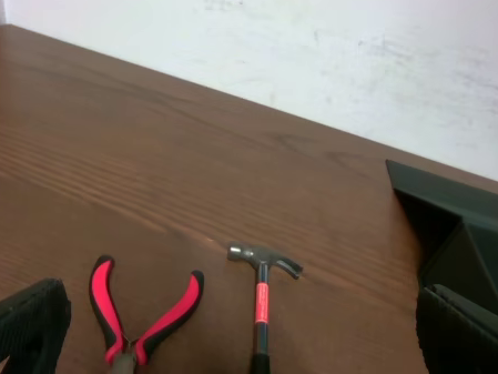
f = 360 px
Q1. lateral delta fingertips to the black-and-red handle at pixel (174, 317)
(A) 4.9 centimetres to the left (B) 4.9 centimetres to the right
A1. A

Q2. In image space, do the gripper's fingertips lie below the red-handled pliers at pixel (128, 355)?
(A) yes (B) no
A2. B

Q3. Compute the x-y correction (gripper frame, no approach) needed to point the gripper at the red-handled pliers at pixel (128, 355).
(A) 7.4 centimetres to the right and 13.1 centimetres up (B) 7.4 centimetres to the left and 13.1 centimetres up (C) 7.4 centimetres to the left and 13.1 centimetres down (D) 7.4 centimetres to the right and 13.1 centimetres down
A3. C

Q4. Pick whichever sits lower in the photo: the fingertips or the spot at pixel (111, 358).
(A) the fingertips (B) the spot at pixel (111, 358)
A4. B

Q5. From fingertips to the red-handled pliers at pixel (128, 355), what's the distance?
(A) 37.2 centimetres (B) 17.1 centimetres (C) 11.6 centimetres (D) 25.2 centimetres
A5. B

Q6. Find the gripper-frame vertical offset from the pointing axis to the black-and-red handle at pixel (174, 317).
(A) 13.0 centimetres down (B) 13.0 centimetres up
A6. A

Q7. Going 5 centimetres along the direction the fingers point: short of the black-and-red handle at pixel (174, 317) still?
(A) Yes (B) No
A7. A

